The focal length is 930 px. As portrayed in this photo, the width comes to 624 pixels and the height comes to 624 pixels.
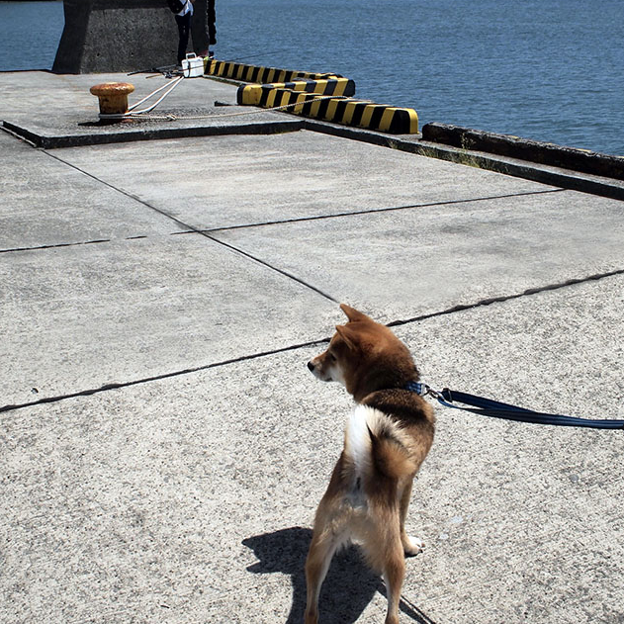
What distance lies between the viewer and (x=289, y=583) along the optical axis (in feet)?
9.60

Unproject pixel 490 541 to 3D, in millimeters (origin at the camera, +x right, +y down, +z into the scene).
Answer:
(595, 766, 3123)

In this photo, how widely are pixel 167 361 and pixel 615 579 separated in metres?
2.37

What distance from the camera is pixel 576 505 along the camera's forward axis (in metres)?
3.32

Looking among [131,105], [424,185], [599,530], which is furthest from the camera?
[131,105]

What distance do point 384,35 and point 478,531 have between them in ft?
205

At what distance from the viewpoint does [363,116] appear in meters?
11.7

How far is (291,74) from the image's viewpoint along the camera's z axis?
17335 mm

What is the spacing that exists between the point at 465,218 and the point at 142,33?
46.9ft

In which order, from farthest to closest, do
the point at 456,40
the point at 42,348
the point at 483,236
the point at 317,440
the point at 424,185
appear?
1. the point at 456,40
2. the point at 424,185
3. the point at 483,236
4. the point at 42,348
5. the point at 317,440

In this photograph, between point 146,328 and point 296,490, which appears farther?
point 146,328

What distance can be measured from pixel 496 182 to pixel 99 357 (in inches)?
205

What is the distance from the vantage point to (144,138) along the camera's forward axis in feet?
36.2

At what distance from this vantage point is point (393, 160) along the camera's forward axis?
32.3ft

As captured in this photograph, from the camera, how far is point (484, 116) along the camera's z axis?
84.6 ft

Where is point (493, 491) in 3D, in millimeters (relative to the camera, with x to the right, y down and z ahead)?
(666, 658, 3417)

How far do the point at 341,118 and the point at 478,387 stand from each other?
840 centimetres

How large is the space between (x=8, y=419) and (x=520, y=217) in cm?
464

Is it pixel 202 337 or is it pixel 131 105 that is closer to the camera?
pixel 202 337

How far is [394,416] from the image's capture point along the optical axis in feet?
9.02

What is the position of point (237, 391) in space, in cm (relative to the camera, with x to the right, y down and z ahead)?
(-33, 36, 419)

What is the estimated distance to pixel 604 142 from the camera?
71.9 ft

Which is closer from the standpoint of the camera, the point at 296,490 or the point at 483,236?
the point at 296,490
